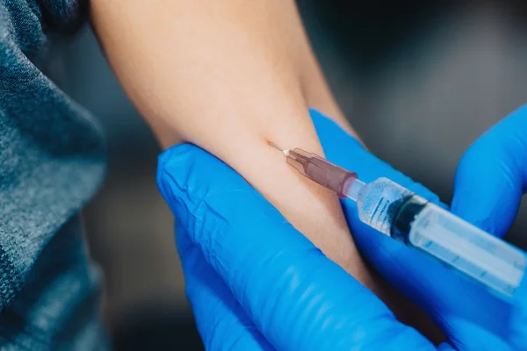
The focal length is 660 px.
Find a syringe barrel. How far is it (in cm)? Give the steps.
Location: (442, 236)
Endpoints: (361, 192), (521, 278)
Size in pixels = √((521 − 361)² + (278 − 192)²) = 182 px
Actual size ≈ 4.8 cm
Distance from the camera = focal length × actual size / size in pixels = 660 × 4.8 / 182 = 17.4 cm
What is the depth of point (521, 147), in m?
0.209
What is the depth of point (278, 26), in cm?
20.7
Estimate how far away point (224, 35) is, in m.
0.194
